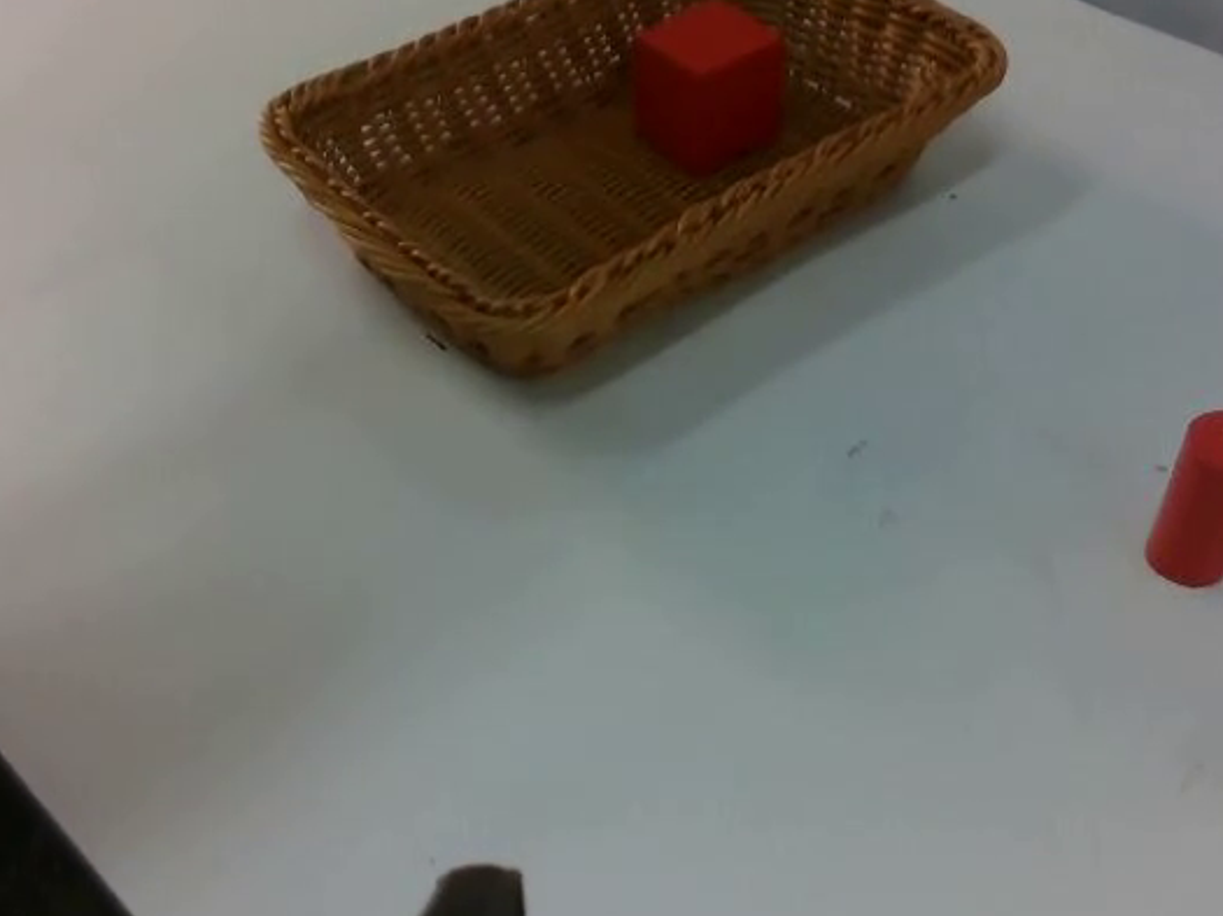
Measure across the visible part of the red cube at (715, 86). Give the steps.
Actual size ≈ 6.8 cm
Edge pixels: (634, 86), (783, 86)
Apparent size = 783 − 634 = 149 px
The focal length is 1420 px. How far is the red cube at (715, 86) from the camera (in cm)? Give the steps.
Depth = focal length × actual size / apparent size = 1420 × 6.8 / 149 = 64.8 cm
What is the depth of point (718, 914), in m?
0.427
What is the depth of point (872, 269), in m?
0.631
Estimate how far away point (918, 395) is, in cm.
57.6
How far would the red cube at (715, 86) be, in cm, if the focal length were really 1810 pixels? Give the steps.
Depth = focal length × actual size / apparent size = 1810 × 6.8 / 149 = 82.6 cm
